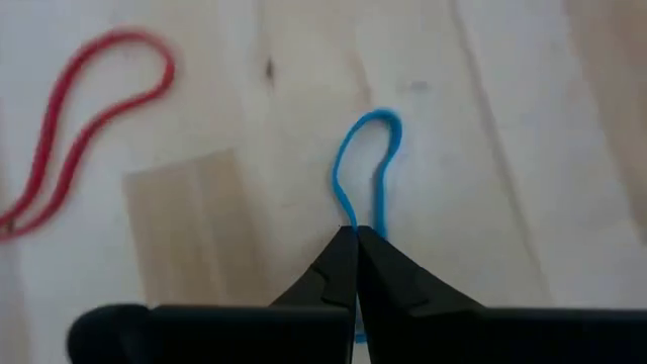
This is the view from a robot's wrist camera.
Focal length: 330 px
depth reading for the spot at pixel <128, 268>: 10.5 centimeters
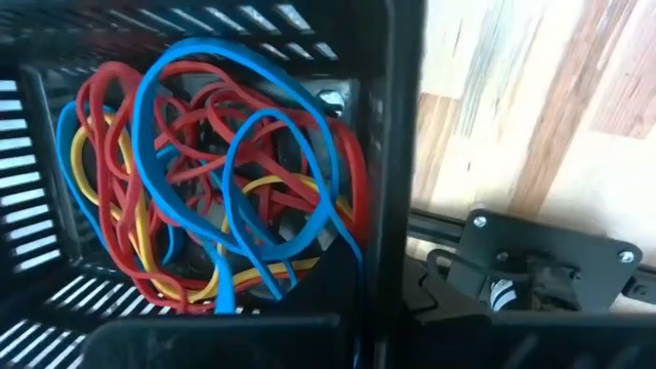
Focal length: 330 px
depth reading for the spot at pixel <631, 216>: 25.8 centimeters
